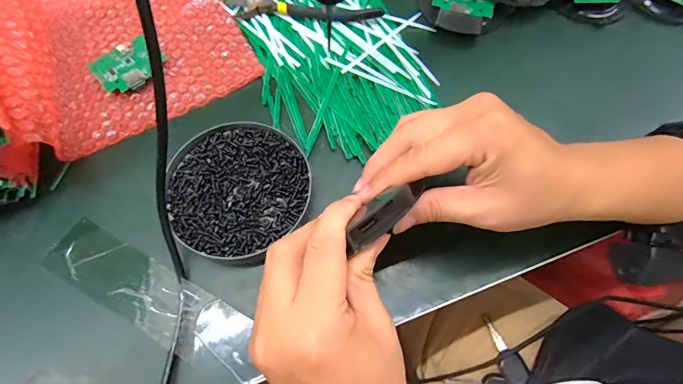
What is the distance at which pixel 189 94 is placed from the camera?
35.0 centimetres

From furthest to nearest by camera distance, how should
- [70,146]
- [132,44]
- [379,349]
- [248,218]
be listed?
[132,44], [70,146], [248,218], [379,349]

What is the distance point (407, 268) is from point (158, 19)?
1.118 feet

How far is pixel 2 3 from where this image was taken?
1.070ft

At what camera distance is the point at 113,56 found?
363 millimetres

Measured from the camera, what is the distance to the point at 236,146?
31.2 cm

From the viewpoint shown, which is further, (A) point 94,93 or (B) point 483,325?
(B) point 483,325

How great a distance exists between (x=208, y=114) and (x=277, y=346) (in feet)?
0.769

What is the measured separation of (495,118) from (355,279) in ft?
0.396

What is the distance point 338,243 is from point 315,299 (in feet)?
0.100

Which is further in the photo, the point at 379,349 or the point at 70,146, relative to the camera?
the point at 70,146

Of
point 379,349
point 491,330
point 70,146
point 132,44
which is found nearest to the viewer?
point 379,349

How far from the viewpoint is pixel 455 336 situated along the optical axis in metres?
0.445

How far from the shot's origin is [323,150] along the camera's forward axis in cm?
33.5

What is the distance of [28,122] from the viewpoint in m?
0.282

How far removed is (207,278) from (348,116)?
0.579 ft

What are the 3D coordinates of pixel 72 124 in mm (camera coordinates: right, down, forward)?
(-235, -59, 337)

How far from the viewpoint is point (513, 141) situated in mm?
218

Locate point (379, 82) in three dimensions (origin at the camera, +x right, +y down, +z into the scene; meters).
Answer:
(0.035, -0.101, 0.354)

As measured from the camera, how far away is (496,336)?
1.378ft

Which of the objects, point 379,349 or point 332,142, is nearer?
point 379,349

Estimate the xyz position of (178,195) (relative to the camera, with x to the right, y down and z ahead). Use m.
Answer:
(-0.125, 0.003, 0.297)

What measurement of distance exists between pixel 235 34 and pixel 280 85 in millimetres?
80
